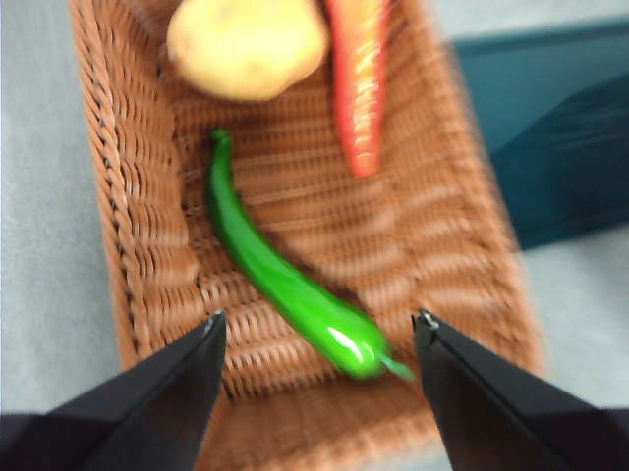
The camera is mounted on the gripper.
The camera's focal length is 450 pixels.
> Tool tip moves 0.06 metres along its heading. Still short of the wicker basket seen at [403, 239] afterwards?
yep
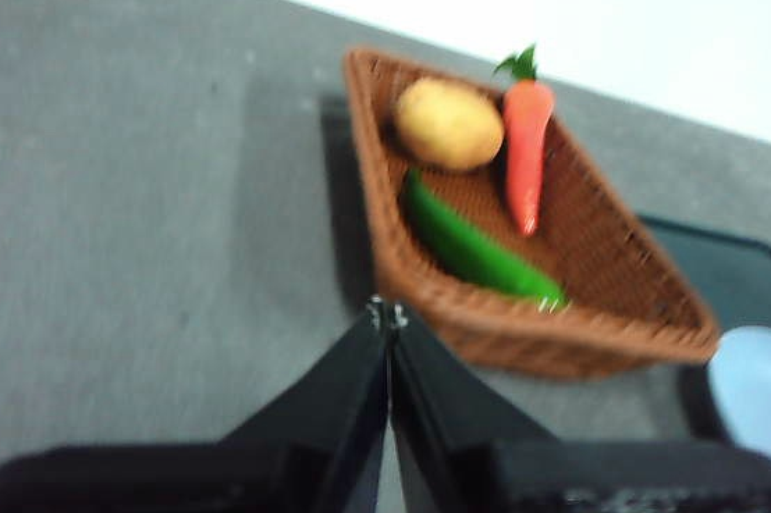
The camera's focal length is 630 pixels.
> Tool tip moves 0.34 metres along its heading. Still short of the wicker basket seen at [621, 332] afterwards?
nope
